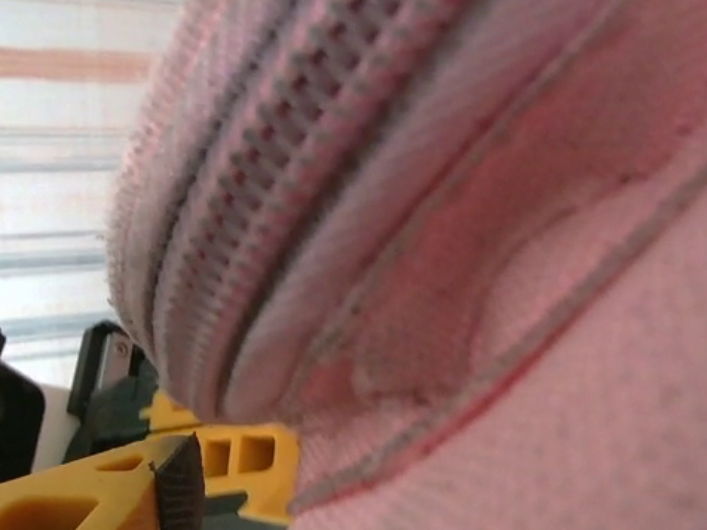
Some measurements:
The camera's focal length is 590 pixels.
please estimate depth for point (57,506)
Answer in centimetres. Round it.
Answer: 7 cm.
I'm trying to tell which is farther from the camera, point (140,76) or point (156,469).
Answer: Point (140,76).
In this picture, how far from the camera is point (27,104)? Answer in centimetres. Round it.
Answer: 64 cm.
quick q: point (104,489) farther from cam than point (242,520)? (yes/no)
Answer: No.
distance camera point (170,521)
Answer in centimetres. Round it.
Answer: 8 cm.
